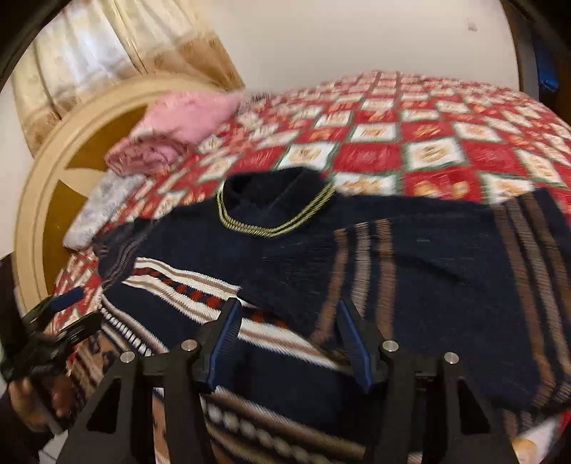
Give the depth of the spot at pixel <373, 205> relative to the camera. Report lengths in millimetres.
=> 194 millimetres.
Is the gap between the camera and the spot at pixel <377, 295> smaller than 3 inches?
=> No.
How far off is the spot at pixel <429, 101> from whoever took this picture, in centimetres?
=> 36.6 centimetres.
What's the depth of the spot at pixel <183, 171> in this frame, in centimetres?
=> 51.7 centimetres.
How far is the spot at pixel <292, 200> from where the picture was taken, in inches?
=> 8.5 inches.
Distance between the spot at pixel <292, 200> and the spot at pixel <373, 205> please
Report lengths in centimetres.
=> 8.0 centimetres.
